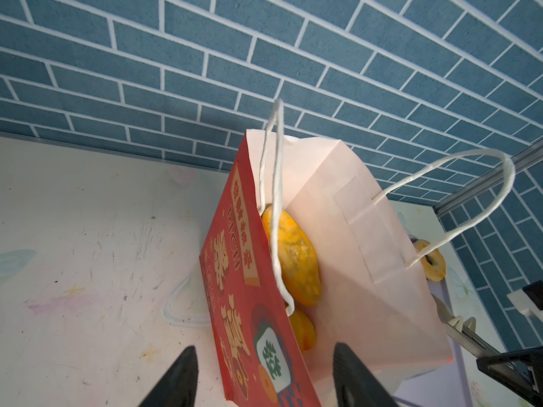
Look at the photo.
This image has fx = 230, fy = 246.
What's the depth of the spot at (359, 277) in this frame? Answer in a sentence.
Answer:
The estimated depth of the spot at (359, 277) from the camera is 9.1 inches.
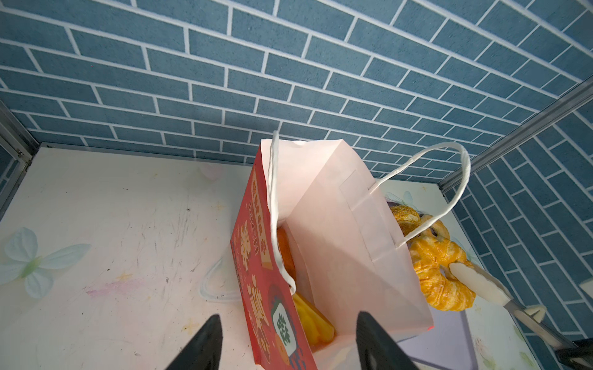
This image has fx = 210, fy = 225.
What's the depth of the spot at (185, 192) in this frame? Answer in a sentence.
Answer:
The estimated depth of the spot at (185, 192) from the camera is 18.0 inches.
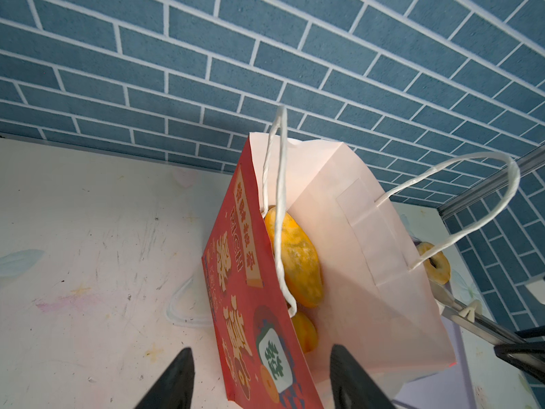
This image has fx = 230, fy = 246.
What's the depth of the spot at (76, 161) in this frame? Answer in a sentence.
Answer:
The estimated depth of the spot at (76, 161) from the camera is 16.4 inches.
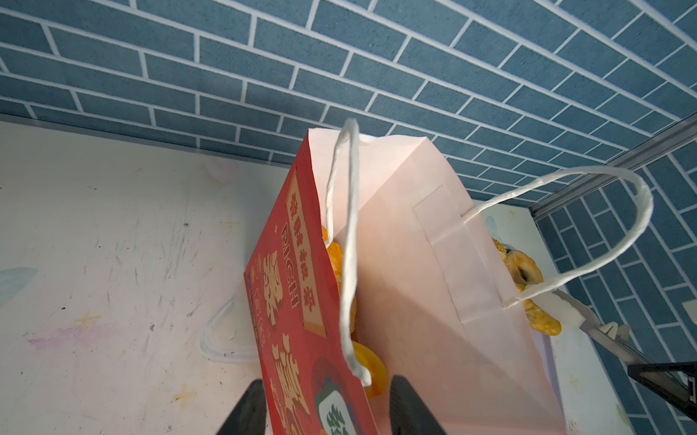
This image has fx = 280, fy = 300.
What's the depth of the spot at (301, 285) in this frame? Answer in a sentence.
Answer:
The estimated depth of the spot at (301, 285) from the camera is 6.9 inches.
